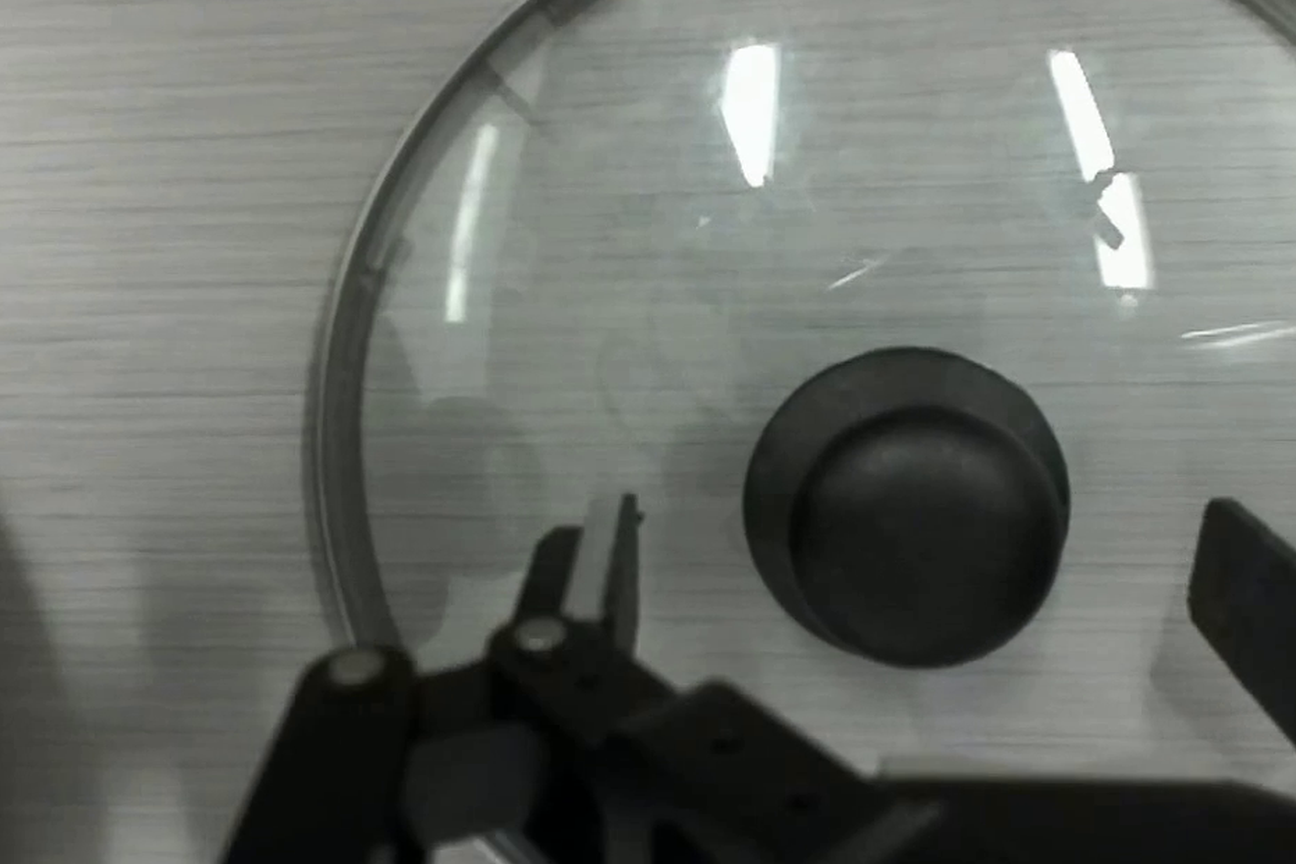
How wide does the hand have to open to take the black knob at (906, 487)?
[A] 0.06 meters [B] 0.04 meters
[A] 0.06 meters
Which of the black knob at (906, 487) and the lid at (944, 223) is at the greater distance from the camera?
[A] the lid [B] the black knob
[A] the lid
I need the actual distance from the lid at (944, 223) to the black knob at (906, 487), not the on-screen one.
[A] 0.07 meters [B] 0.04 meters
[A] 0.07 meters
